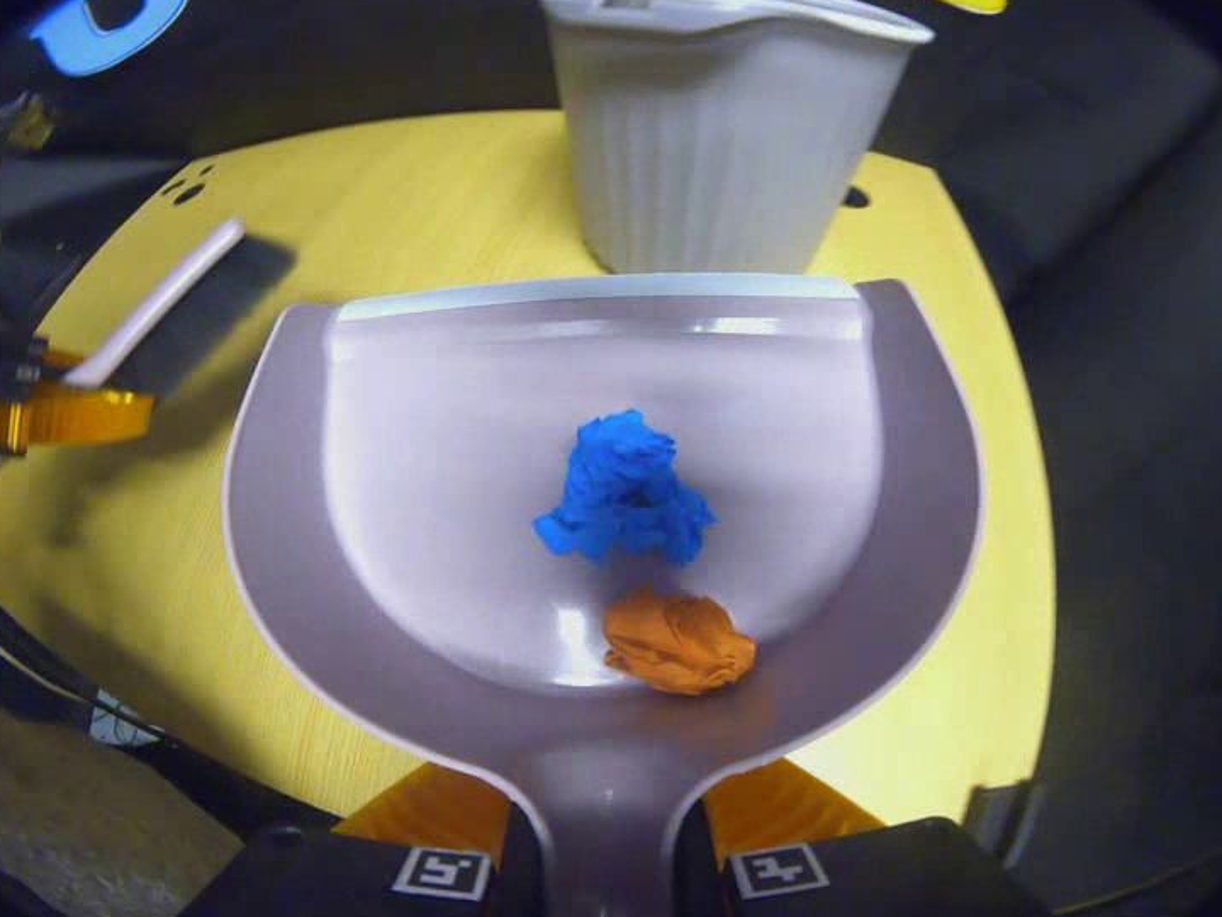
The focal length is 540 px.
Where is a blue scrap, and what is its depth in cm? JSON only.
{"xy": [633, 511], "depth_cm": 15.8}
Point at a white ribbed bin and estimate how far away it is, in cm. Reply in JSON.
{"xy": [739, 116], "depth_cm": 15.6}
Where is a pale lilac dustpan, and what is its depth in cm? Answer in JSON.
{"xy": [421, 396], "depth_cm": 17.6}
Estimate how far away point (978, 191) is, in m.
0.350
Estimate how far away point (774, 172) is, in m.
0.184
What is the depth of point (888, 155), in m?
0.346
